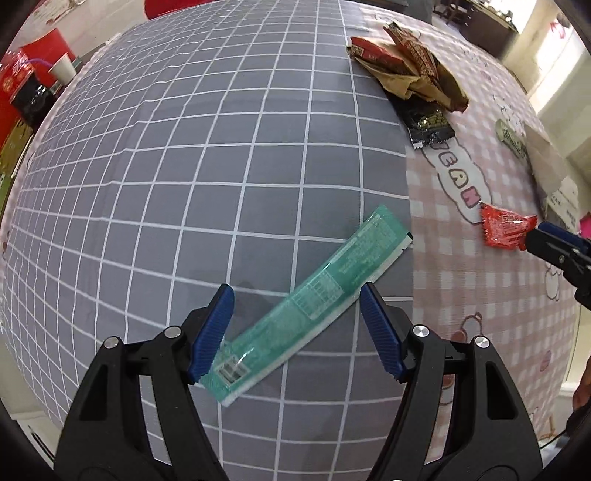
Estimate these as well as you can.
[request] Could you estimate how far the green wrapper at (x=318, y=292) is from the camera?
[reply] Somewhere near 13.5 centimetres.
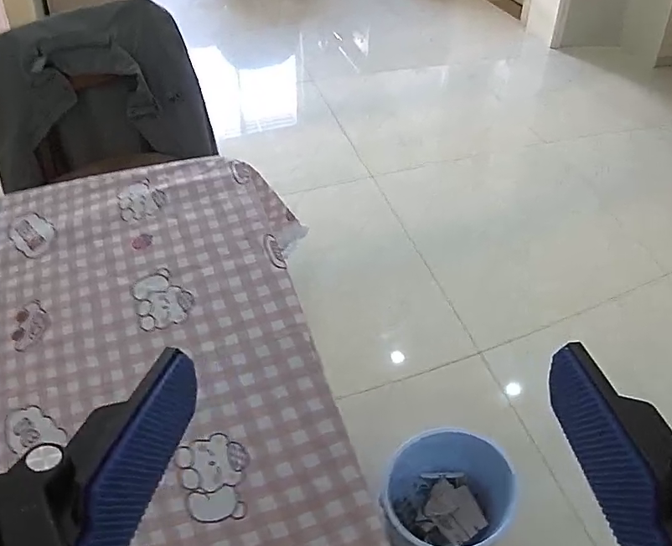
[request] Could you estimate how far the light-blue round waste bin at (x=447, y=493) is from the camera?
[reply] Somewhere near 96.2 centimetres.
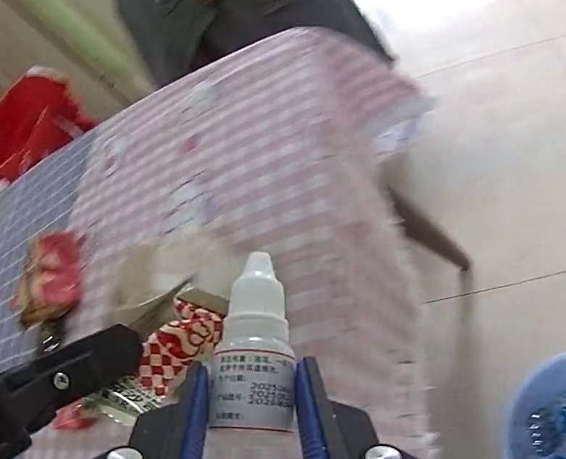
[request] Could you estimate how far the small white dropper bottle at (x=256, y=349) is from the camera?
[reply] Somewhere near 11.8 centimetres.
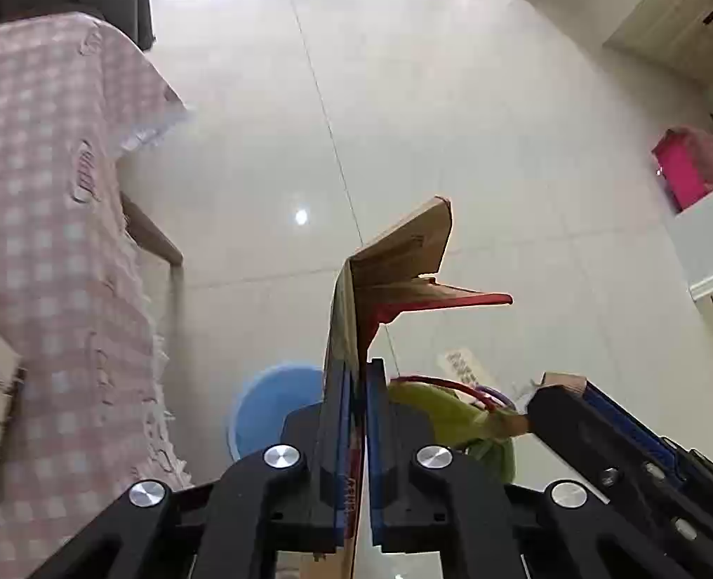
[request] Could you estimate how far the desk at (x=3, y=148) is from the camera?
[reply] Somewhere near 23.8 centimetres.
